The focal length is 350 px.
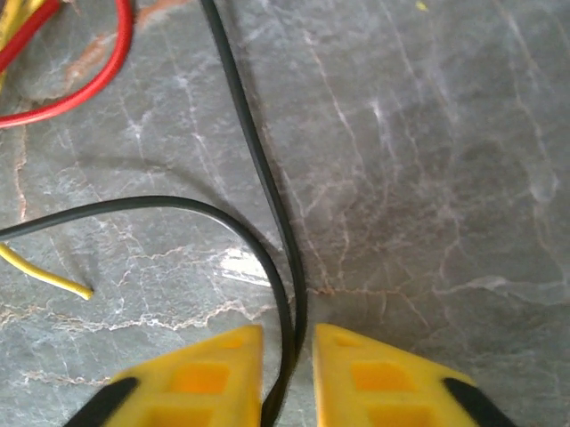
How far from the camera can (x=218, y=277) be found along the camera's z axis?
10.0cm

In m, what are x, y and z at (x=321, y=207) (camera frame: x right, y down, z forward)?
(0.008, -0.001, 0.084)

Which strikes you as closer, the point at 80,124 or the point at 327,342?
the point at 327,342

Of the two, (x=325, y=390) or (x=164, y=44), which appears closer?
(x=325, y=390)

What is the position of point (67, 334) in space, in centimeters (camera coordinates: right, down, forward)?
(-8.5, 4.8, 13.2)

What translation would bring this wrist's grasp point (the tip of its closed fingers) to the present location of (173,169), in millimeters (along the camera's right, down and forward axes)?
(-33, -47, 4)

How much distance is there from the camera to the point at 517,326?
0.241ft

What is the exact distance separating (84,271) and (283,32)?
103mm

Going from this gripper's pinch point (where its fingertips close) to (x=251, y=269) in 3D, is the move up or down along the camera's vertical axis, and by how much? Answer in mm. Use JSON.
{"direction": "up", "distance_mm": 19}

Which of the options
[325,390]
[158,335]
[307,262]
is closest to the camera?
[325,390]

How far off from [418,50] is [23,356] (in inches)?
7.25

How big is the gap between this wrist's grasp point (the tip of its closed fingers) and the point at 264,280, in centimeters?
1.8

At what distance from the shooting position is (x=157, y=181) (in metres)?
0.100

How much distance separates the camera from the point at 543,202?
67 millimetres

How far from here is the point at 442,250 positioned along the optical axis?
0.076 meters

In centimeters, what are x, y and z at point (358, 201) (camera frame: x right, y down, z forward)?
(1.6, -0.2, 8.0)

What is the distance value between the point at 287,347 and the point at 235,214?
0.038 meters

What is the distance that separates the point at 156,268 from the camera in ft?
0.353

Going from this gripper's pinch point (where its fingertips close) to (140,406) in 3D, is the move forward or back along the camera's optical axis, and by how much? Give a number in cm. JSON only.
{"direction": "back", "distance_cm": 3.8}

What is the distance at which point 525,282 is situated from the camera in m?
0.071

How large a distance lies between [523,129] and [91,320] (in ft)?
0.464

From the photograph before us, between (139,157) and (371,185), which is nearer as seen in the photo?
(371,185)

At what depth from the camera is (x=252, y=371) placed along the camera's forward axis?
0.069 meters

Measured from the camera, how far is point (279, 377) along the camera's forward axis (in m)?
0.092

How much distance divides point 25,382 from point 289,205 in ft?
0.497

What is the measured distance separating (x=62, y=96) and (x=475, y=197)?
0.119 m

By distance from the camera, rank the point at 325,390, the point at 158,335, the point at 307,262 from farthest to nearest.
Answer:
the point at 158,335 > the point at 307,262 > the point at 325,390
